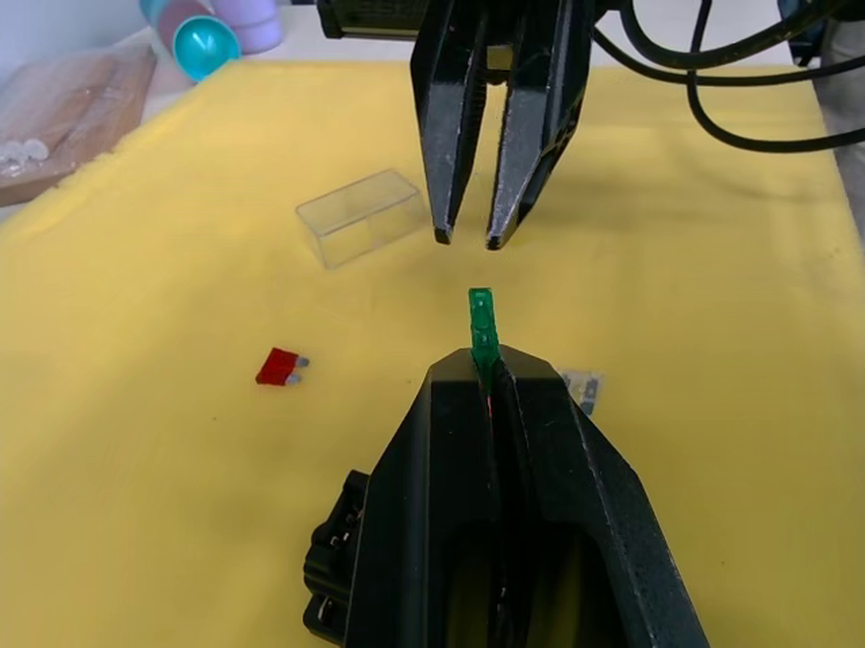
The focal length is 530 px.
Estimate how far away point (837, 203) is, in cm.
27.3
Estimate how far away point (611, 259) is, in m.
0.26
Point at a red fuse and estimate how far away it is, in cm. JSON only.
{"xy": [279, 369], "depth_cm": 23.5}
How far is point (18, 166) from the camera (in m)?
0.42
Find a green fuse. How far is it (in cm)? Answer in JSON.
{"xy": [483, 324], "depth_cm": 9.1}
